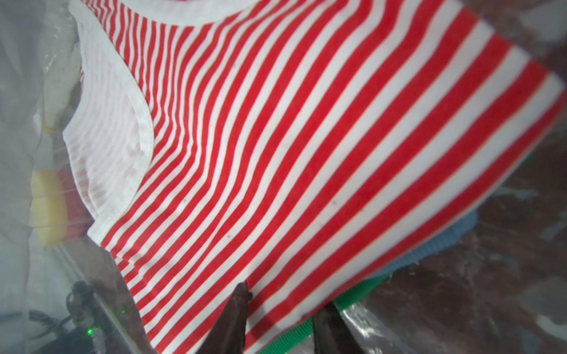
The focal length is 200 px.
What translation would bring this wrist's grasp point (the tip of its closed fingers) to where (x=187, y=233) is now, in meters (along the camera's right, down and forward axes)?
(-0.053, -0.020, 0.021)

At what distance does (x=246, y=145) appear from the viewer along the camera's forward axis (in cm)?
9.0

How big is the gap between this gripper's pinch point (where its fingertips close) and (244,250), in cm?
2.4

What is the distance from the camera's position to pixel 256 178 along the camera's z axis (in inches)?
3.58

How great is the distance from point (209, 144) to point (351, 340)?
0.096 m

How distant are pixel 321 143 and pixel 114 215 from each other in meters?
0.143

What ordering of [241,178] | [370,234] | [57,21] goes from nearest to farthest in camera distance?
[370,234] → [241,178] → [57,21]

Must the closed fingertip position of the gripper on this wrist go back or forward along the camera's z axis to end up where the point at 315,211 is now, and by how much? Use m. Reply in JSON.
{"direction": "back", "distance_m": 0.019}

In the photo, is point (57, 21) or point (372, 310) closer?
point (372, 310)

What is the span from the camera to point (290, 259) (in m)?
0.085

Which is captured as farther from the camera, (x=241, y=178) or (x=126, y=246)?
(x=126, y=246)

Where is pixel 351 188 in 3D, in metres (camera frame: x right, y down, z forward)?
(0.026, 0.003, 0.068)

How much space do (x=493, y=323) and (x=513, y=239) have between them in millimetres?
32

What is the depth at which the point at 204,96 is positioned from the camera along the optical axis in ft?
0.321

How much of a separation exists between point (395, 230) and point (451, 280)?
0.157 feet

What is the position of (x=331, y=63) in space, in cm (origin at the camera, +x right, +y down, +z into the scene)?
(1.8, -3.5, 6.6)

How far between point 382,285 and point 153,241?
13.1 cm

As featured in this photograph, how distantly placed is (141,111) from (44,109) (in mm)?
343

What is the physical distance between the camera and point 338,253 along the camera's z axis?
0.073 meters

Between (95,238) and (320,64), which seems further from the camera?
(95,238)

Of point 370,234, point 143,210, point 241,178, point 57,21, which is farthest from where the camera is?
point 57,21

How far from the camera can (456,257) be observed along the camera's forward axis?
82 millimetres

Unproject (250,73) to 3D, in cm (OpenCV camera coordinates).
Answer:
(-1.1, -4.0, 8.2)

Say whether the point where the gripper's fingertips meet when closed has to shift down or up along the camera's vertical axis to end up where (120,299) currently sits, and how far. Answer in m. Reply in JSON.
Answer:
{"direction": "down", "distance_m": 0.098}

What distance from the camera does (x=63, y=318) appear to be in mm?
302

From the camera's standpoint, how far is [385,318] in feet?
0.318

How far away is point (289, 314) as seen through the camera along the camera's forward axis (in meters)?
0.085
